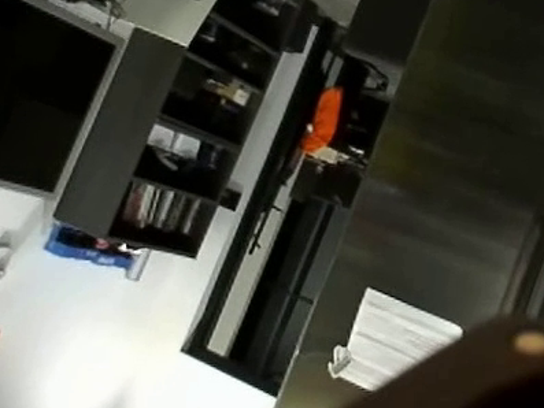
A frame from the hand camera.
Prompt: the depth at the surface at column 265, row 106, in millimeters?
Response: 4767

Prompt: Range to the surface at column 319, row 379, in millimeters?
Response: 2549

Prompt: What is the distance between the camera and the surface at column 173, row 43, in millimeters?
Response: 4039

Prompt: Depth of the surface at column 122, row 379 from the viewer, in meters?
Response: 4.891

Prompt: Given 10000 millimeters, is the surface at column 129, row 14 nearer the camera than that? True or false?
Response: True.

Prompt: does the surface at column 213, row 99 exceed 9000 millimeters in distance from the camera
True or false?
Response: False.

